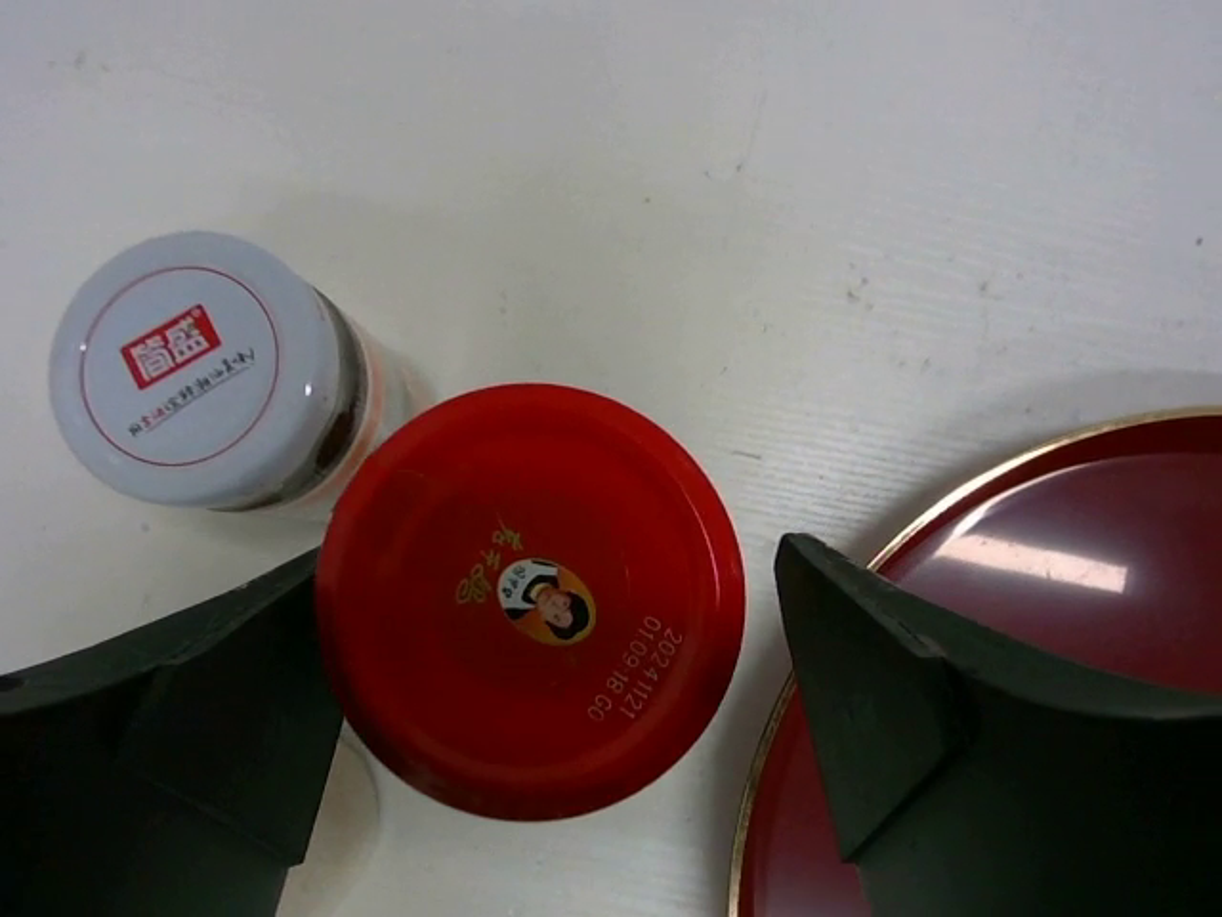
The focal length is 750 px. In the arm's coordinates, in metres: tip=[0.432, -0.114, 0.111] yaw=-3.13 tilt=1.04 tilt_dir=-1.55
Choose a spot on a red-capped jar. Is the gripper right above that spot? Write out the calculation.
Red-capped jar: pixel (531, 602)
Going straight down, the gripper lands at: (573, 552)
Error right in the picture ≈ -0.005 m
Error up in the picture ≈ -0.009 m
Picture right, in the arm's axes = (cos(yaw), sin(yaw)) = (cos(-3.13), sin(-3.13)) = (-1.000, -0.012)
Picture up, in the arm's axes = (-sin(yaw), cos(yaw)) = (0.012, -1.000)
Move = error right × picture right + error up × picture up = -0.005 × (-1.000, -0.012) + (-0.009) × (0.012, -1.000) = (0.005, 0.009) m
Goal = tip + move = (0.432, -0.114) + (0.005, 0.009) = (0.437, -0.105) m
Distance to move = √(0.005² + 0.009²) = 0.010 m
Lined up (within 0.02 m)? 0.010 < 0.02, so yes
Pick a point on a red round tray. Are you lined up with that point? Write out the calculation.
Red round tray: pixel (1070, 574)
Going straight down, the gripper lands at: (573, 552)
Error right in the picture ≈ 0.154 m
Error up in the picture ≈ -0.003 m
Picture right, in the arm's axes = (cos(yaw), sin(yaw)) = (cos(-3.13), sin(-3.13)) = (-1.000, -0.012)
Picture up, in the arm's axes = (-sin(yaw), cos(yaw)) = (0.012, -1.000)
Move = error right × picture right + error up × picture up = 0.154 × (-1.000, -0.012) + (-0.003) × (0.012, -1.000) = (-0.154, 0.001) m
Goal = tip + move = (0.432, -0.114) + (-0.154, 0.001) = (0.278, -0.113) m
Distance to move = √((-0.154)² + 0.001²) = 0.154 m
Lined up (within 0.02 m)? 0.154 ≥ 0.02, so no
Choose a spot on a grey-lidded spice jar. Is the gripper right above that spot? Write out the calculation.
Grey-lidded spice jar: pixel (191, 367)
Going straight down, the gripper lands at: (573, 552)
Error right in the picture ≈ -0.084 m
Error up in the picture ≈ 0.040 m
Picture right, in the arm's axes = (cos(yaw), sin(yaw)) = (cos(-3.13), sin(-3.13)) = (-1.000, -0.012)
Picture up, in the arm's axes = (-sin(yaw), cos(yaw)) = (0.012, -1.000)
Move = error right × picture right + error up × picture up = -0.084 × (-1.000, -0.012) + 0.040 × (0.012, -1.000) = (0.084, -0.039) m
Goal = tip + move = (0.432, -0.114) + (0.084, -0.039) = (0.516, -0.153) m
Distance to move = √(0.084² + (-0.039)²) = 0.093 m
Lined up (within 0.02 m)? 0.093 ≥ 0.02, so no
